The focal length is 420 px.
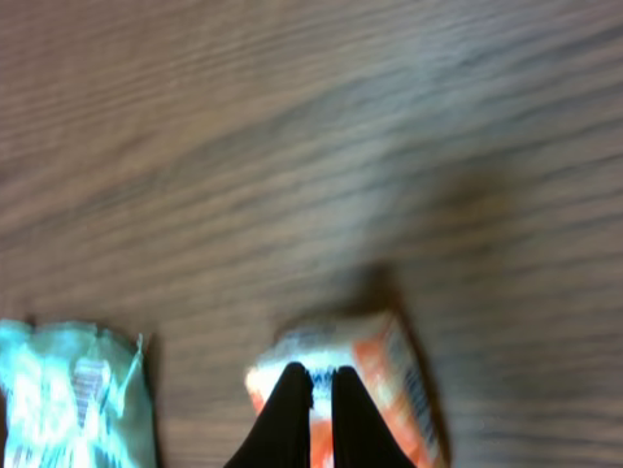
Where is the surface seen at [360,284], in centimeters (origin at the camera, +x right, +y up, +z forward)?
(1.8, -1.8, 15.5)

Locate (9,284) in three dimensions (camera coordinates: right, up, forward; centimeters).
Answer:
(-14.1, -2.3, 20.2)

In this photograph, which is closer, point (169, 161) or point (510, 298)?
point (510, 298)

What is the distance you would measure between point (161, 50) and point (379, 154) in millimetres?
92

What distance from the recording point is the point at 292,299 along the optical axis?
164 mm

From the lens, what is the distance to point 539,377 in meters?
0.143

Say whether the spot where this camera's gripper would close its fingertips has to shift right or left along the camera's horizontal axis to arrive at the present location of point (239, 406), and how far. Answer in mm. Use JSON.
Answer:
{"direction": "left", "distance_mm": 35}

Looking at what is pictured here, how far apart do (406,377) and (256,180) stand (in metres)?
0.089

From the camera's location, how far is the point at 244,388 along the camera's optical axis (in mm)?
176

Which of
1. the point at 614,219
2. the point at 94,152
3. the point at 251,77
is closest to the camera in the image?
the point at 614,219

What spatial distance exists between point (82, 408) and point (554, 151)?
0.640ft

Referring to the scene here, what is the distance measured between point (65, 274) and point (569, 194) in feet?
0.671

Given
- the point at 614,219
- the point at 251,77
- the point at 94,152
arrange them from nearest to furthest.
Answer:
the point at 614,219 → the point at 251,77 → the point at 94,152

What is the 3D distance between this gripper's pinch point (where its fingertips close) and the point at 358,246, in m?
0.067

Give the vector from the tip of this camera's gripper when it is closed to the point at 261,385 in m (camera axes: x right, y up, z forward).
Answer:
(-0.020, -0.014, 0.041)

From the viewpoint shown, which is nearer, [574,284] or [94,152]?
[574,284]

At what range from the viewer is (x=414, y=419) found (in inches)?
5.56

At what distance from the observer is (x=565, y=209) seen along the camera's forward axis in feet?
0.433

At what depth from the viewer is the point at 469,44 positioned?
0.132 metres

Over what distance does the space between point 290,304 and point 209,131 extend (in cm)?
7.3

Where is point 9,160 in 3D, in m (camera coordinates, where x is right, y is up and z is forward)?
(-0.132, 0.032, 0.190)

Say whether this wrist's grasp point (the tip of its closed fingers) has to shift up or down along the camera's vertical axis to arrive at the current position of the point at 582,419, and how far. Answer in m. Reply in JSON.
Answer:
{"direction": "down", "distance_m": 0.030}

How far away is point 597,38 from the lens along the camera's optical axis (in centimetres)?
12.2

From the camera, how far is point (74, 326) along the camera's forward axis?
0.631 feet

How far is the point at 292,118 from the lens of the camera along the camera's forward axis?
15.2cm

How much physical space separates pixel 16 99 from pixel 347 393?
0.626 ft

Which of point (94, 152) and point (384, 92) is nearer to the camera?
point (384, 92)
